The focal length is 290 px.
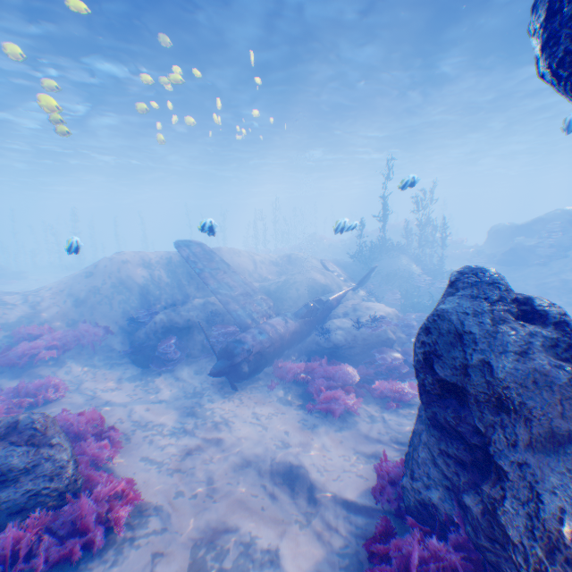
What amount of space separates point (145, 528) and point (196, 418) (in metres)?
3.27

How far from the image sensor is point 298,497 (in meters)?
5.05

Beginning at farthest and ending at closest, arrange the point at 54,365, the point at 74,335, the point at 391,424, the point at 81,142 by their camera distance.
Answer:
the point at 81,142, the point at 74,335, the point at 54,365, the point at 391,424

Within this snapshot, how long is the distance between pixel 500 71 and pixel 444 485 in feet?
73.7

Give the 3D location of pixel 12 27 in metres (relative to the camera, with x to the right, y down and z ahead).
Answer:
(-11.08, -10.47, 11.57)

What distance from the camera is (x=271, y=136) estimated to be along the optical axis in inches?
1046

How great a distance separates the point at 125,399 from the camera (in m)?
8.57

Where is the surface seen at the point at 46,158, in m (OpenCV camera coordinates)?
(-25.71, -13.69, 30.75)

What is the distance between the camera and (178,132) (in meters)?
24.6

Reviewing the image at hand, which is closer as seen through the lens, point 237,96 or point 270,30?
point 270,30

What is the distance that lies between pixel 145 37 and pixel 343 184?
169 ft

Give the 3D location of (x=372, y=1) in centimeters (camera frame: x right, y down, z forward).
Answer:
(333, -1100, 1105)

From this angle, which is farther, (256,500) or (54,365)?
(54,365)

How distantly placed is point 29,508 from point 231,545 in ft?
9.92

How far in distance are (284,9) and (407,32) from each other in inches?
229

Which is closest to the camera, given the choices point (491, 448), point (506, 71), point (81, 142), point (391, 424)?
point (491, 448)

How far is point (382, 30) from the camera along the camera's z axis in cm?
1276

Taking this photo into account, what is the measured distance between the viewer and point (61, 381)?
329 inches

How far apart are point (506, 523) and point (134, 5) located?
55.8 ft

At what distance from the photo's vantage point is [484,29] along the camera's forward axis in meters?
13.0

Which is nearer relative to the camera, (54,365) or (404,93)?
(54,365)

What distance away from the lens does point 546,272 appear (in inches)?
695

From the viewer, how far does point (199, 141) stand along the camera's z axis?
27.2m
